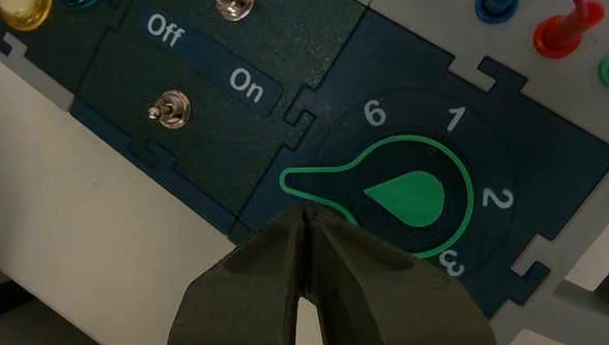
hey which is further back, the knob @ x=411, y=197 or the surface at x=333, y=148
the surface at x=333, y=148
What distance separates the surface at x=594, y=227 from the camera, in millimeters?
approx. 155 millimeters
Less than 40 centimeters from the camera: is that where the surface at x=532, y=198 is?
yes
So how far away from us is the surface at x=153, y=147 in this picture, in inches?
approx. 7.6 inches
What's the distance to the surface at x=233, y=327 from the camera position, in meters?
approx. 0.072 meters
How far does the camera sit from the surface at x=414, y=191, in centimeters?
approx. 14.7 centimeters
